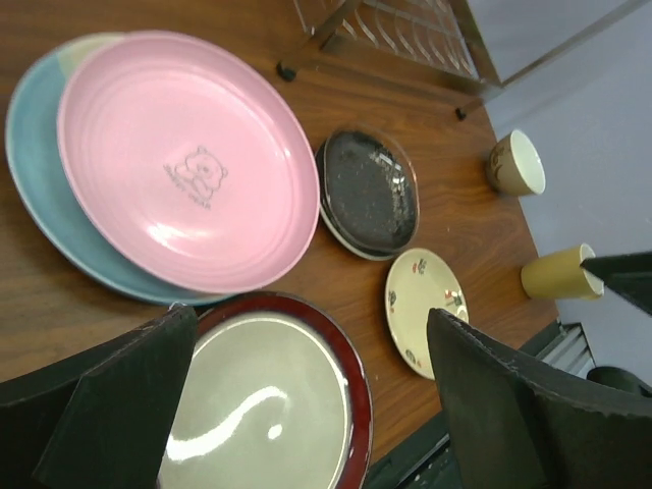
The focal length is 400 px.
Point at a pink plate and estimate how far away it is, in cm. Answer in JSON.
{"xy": [186, 157], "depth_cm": 30.2}
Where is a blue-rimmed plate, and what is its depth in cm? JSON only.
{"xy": [31, 134], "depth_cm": 23.1}
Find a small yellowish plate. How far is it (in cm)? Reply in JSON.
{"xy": [422, 284], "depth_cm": 49.2}
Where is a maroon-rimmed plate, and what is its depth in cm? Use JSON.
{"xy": [275, 410], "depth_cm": 32.5}
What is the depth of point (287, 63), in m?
0.433
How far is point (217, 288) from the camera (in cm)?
26.8
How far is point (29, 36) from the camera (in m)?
0.285
